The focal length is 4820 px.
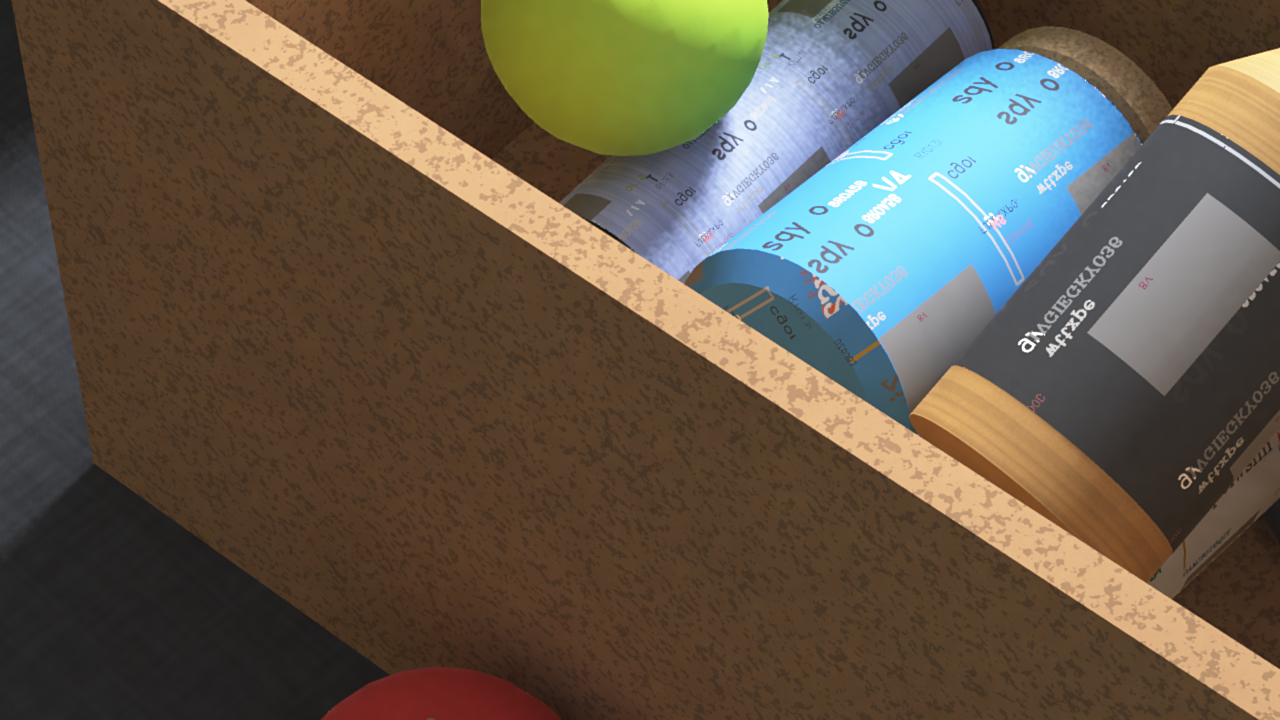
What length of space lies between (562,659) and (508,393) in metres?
0.10

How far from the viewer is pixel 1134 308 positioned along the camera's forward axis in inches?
43.02

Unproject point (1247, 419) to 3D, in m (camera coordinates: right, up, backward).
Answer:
(0.139, -0.014, -1.101)

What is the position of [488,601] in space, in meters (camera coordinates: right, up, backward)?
(-0.037, -0.059, -1.182)

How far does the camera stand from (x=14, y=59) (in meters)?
1.39

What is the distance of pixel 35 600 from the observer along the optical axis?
1.27 m

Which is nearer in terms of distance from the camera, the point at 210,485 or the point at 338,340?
the point at 338,340

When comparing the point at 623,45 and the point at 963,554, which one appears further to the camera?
the point at 623,45

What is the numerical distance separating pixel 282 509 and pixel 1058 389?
0.23m

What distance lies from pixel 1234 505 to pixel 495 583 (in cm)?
18.6

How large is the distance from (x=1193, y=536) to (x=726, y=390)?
0.649 ft

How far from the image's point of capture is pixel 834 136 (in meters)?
1.24

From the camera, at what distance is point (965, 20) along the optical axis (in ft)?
4.13

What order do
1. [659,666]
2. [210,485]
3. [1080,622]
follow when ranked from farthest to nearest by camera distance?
1. [210,485]
2. [659,666]
3. [1080,622]

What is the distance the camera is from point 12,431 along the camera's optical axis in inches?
51.24

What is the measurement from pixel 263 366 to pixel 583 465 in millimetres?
117

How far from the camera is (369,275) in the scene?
3.657ft

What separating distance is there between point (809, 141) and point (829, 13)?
1.55 inches

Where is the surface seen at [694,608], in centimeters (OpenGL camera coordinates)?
(1.3, -5.7, -110.9)

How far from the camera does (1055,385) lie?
3.580ft

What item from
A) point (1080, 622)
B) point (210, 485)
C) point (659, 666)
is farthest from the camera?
point (210, 485)

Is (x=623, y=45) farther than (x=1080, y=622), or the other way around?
(x=623, y=45)

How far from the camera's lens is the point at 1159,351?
42.92 inches
